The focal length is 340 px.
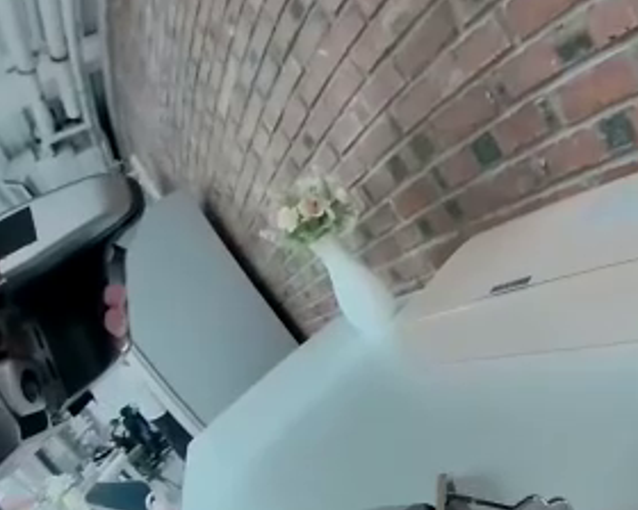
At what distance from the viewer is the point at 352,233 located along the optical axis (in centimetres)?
87.2

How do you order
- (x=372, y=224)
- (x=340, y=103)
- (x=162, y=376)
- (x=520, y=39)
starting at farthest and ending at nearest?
(x=162, y=376) > (x=372, y=224) > (x=340, y=103) > (x=520, y=39)

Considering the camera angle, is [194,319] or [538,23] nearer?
[538,23]

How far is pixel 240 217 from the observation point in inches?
56.25

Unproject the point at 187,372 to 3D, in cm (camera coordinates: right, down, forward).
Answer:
(-52.7, 43.2, 133.0)

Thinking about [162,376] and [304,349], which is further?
[162,376]

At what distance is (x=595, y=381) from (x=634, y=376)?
27mm

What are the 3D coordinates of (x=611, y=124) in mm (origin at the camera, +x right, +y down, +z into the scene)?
(322, -176, 308)

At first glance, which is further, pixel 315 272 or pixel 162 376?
pixel 162 376

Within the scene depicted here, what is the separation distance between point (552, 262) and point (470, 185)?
0.33 metres

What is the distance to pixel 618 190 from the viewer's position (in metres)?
0.28

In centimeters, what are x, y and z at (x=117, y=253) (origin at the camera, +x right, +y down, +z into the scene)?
(-11.6, -0.4, 20.1)

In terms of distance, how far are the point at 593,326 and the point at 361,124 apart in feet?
1.87

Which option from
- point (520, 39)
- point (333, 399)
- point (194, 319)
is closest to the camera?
point (520, 39)

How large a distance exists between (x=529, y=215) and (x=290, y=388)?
1.907 ft

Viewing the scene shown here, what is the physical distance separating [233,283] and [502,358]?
4.378 ft

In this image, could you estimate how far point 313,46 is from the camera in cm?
65.8

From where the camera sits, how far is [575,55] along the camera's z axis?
1.024ft

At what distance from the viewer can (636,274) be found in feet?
0.49

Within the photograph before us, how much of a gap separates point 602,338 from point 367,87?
1.834ft

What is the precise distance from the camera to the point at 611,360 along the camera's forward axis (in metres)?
0.17

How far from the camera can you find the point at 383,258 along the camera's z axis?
820mm

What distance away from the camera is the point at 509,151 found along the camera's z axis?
44.0 centimetres
